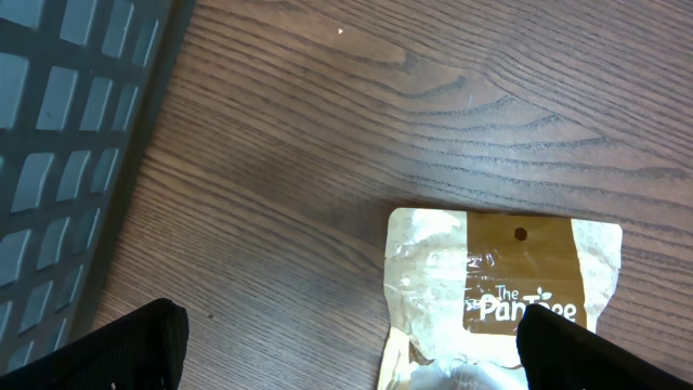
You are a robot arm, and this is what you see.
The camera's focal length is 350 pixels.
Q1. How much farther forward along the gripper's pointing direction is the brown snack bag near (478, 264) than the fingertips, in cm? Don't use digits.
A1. Eight centimetres.

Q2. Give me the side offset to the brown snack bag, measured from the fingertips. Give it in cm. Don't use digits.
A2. Seven centimetres to the right.

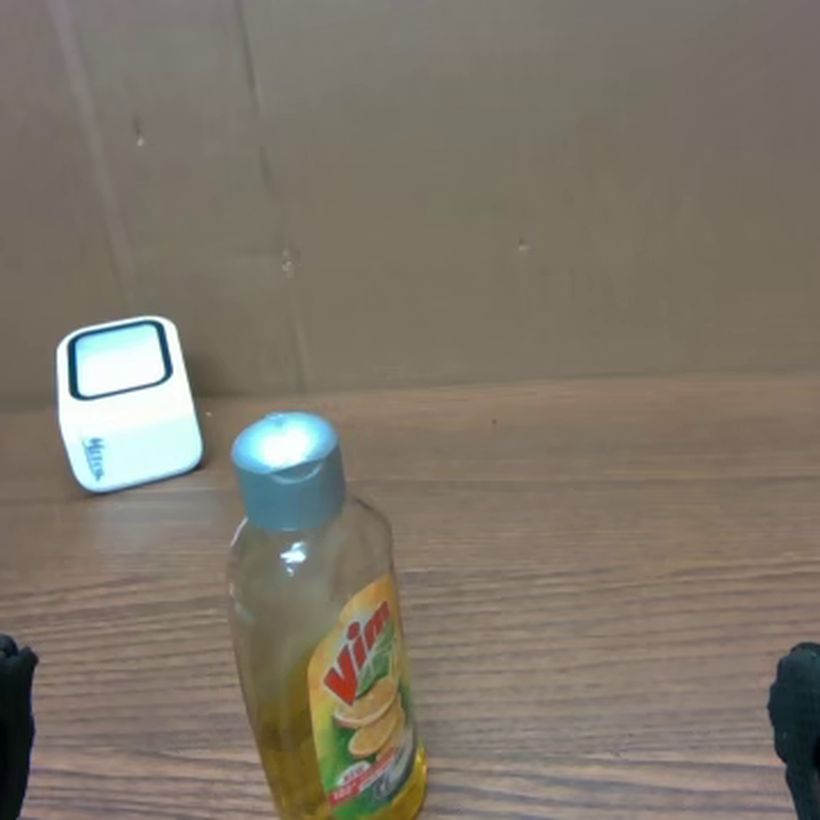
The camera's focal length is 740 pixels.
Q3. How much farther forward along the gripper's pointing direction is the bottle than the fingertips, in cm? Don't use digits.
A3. Eleven centimetres.

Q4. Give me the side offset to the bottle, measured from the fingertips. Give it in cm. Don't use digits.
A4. Three centimetres to the left.

